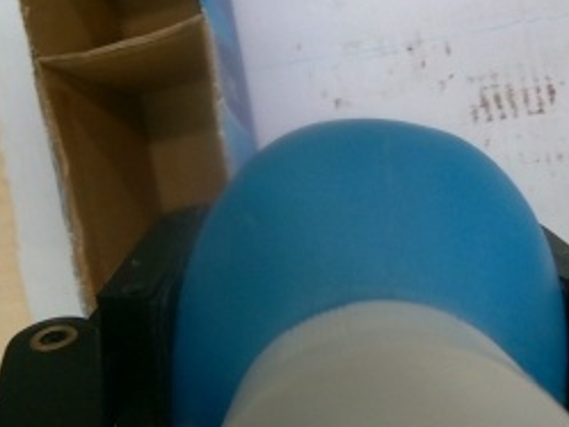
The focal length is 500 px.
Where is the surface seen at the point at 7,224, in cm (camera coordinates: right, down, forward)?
(-26.0, 1.1, 46.8)

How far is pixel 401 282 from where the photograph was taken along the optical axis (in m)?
0.069

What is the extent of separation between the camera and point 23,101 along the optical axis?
444 millimetres

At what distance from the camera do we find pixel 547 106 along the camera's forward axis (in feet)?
1.481

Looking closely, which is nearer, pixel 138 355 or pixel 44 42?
pixel 138 355

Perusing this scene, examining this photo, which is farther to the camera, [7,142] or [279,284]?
[7,142]

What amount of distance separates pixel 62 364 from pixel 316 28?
1.365ft

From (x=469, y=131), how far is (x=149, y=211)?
294 millimetres

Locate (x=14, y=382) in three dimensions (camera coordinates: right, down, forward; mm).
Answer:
(-34, 21, 62)

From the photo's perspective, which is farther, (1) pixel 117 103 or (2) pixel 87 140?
(1) pixel 117 103

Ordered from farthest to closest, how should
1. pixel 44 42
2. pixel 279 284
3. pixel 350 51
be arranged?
pixel 350 51, pixel 44 42, pixel 279 284

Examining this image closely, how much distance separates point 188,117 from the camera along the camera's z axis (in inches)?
16.49

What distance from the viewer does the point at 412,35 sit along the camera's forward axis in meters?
0.438

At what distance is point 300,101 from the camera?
44.1 centimetres

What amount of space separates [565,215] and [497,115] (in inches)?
4.54

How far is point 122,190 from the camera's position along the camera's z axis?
0.351m

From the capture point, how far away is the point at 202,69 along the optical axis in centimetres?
36.2

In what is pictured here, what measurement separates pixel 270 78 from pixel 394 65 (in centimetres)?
11.1

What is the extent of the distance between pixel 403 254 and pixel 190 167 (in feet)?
1.217

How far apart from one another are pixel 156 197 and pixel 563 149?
37.2 centimetres

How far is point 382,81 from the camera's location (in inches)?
17.39

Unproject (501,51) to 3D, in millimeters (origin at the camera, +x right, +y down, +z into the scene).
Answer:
(198, -148, 447)

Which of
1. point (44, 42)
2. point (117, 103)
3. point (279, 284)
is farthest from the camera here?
point (117, 103)
